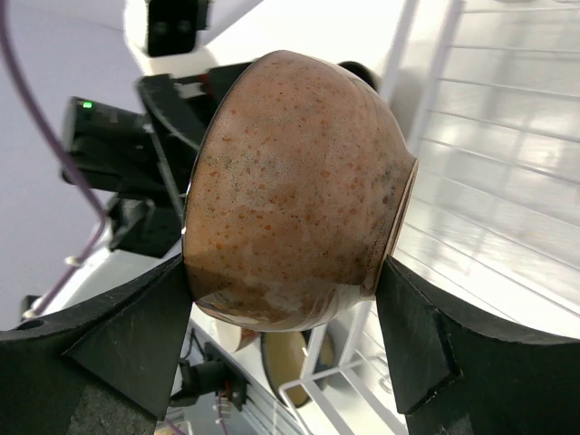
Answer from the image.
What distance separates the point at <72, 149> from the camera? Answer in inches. around 10.6 in
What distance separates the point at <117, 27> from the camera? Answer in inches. around 32.1 in
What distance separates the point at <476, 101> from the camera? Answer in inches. around 12.9 in
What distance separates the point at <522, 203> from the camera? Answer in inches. around 11.7 in
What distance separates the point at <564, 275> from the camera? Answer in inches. around 10.7 in
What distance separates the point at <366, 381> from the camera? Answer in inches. around 17.4 in
